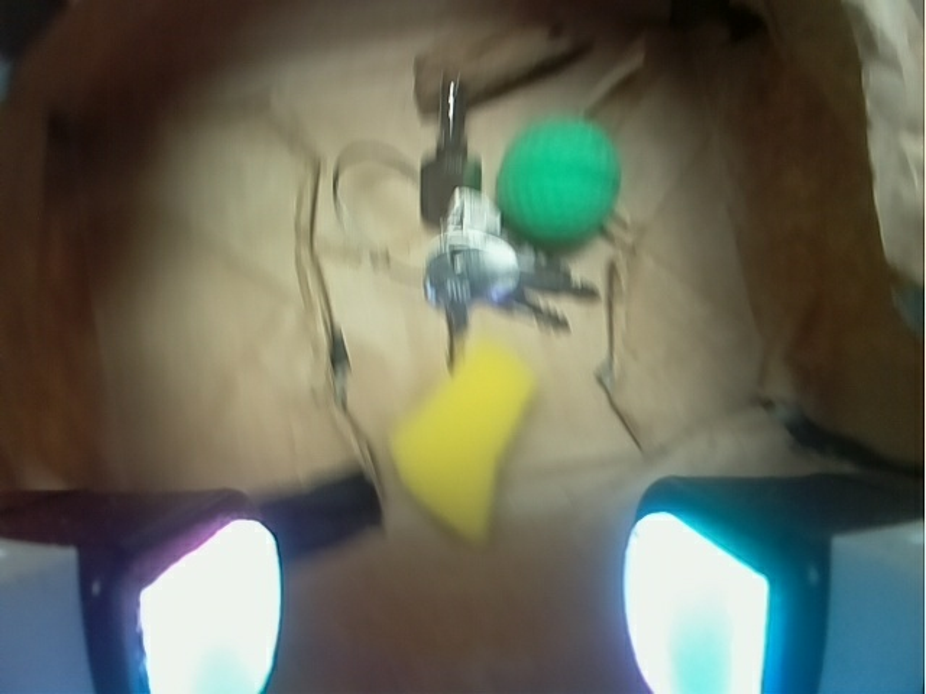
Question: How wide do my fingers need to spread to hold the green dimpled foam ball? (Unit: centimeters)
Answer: 3.9

